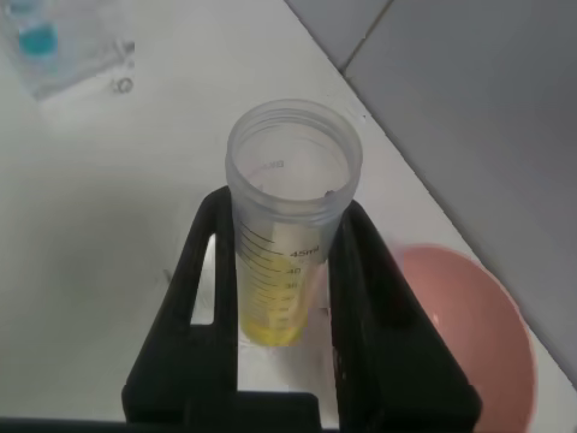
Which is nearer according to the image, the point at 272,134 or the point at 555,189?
the point at 272,134

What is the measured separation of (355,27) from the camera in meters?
0.355

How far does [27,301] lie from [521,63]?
37.2 centimetres

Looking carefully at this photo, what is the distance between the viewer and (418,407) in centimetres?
6.7

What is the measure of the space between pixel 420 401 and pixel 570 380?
41.2cm

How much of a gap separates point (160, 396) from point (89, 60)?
0.333 meters

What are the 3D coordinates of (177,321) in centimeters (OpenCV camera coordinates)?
(-2.3, 2.2, 8.0)

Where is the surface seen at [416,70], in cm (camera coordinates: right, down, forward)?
(10.3, -11.9, 33.2)

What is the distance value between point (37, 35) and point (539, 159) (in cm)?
38.7

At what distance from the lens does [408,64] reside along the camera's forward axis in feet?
1.099

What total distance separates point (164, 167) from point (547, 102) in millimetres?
277

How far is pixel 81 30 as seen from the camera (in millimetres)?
317

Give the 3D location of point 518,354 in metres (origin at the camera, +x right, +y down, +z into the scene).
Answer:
(0.161, 0.097, 0.290)

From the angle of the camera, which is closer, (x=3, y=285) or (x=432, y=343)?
(x=432, y=343)

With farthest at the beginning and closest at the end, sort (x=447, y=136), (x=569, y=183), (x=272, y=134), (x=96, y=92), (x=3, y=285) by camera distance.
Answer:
(x=447, y=136)
(x=96, y=92)
(x=569, y=183)
(x=3, y=285)
(x=272, y=134)

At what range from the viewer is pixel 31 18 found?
11.97 inches

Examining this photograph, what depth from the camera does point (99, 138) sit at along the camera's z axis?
0.306 meters

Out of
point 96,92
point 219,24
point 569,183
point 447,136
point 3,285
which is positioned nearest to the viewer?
point 3,285

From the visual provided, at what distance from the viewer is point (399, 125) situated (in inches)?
14.81

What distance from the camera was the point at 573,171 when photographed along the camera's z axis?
0.928 feet

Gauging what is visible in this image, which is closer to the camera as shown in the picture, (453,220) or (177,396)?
(177,396)

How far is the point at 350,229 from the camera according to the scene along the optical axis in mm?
108

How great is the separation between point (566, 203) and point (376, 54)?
0.187 m
